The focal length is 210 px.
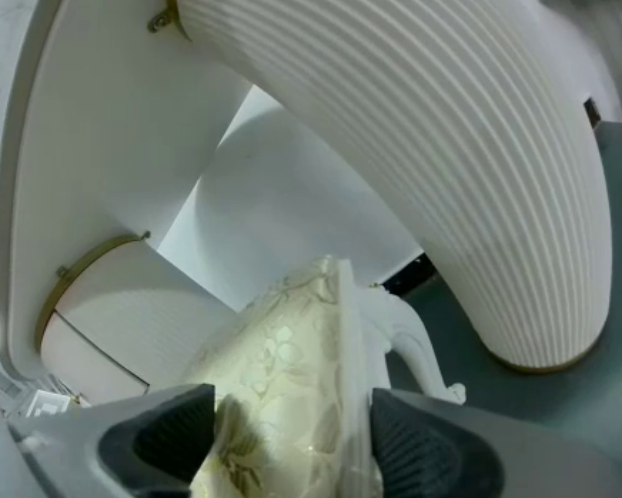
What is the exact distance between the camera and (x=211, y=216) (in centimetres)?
63.7

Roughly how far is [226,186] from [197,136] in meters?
0.178

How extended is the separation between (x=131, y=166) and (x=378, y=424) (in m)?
0.475

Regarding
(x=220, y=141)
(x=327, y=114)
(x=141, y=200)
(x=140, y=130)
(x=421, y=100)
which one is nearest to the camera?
(x=421, y=100)

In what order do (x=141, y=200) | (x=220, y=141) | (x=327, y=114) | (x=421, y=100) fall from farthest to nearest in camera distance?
(x=220, y=141) → (x=141, y=200) → (x=327, y=114) → (x=421, y=100)

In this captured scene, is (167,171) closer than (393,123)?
No

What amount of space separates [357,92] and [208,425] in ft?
0.761

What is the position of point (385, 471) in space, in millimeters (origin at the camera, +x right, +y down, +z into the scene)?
(32, 84, 56)

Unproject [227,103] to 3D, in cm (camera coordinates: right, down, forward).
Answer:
(-18.8, -35.2, 45.0)

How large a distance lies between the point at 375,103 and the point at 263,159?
0.461 m

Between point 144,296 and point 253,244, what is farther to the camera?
point 253,244

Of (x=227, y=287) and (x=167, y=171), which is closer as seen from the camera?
(x=167, y=171)

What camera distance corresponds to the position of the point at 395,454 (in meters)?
0.055

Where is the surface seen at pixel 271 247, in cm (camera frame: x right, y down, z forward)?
(-12.1, -0.6, 66.2)

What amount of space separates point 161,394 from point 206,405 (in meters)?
0.020

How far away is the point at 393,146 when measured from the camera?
0.178 m

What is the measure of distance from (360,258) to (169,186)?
558 millimetres

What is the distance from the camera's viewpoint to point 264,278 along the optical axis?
71.3 cm

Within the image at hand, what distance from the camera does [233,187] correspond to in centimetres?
59.8

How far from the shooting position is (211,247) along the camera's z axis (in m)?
0.657

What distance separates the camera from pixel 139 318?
0.306m

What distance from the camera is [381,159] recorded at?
20.0 centimetres

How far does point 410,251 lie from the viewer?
0.618 m
